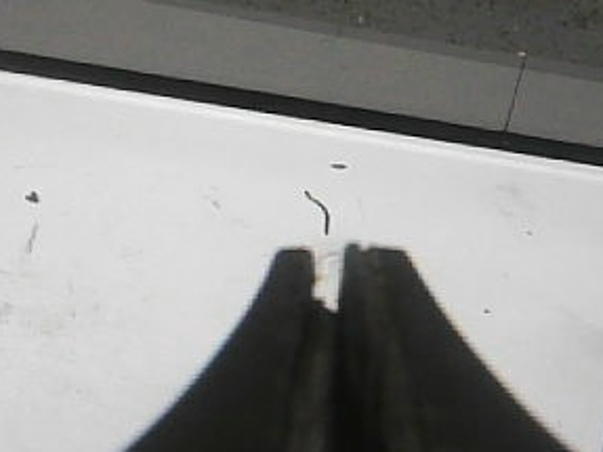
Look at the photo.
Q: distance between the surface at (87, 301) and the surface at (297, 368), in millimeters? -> 315 millimeters
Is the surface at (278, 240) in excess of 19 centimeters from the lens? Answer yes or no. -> yes
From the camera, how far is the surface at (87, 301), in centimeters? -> 40 centimeters
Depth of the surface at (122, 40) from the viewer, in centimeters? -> 54 centimeters
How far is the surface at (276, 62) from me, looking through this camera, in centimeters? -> 54 centimeters
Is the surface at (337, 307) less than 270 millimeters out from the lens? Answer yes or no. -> yes
